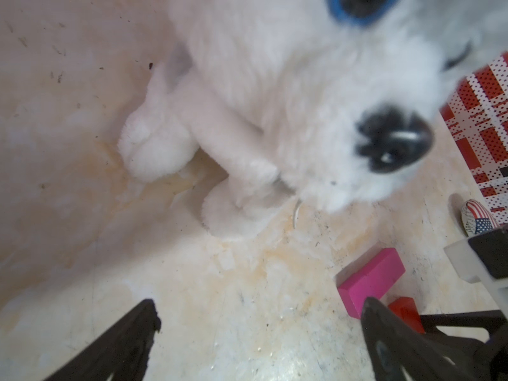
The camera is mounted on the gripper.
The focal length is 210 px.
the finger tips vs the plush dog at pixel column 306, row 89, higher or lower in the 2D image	Lower
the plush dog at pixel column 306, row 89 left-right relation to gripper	Right
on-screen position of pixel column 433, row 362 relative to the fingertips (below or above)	Below
